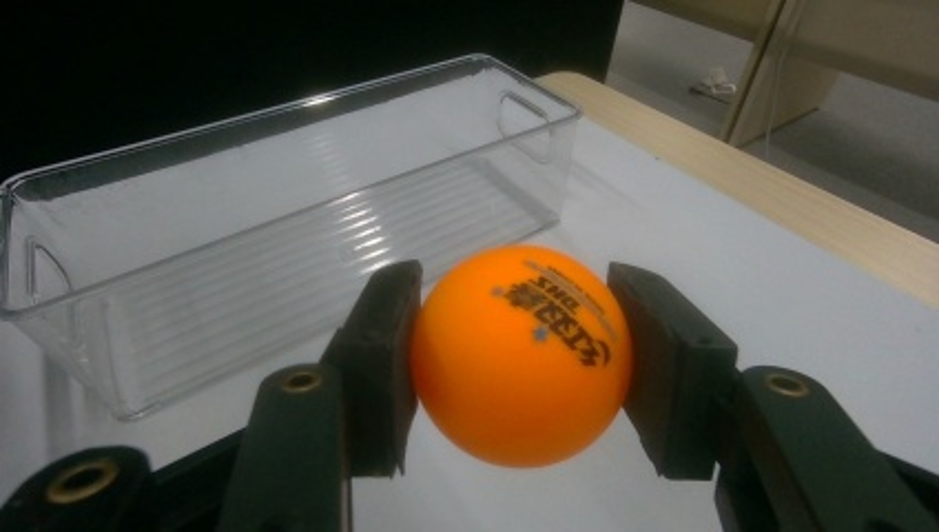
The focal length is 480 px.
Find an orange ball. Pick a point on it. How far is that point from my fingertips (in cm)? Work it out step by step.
Where the fingertips would meet: pixel (506, 294), depth ~ 11.2 cm
Orange ball: pixel (519, 342), depth ~ 6.8 cm
Ahead = object depth - fingertip depth = 6.8 - 11.2 = -4.4 cm
Right of the fingertips ~ -0.2 cm
Down from the fingertips ~ 0.4 cm
Distance = sqrt(ahead**2 + right**2 + down**2) = sqrt((-4.4)**2 + (-0.2)**2 + 0.4**2) = 4.4 cm
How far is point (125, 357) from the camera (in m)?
0.199
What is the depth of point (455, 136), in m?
0.337
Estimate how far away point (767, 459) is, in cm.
5.6
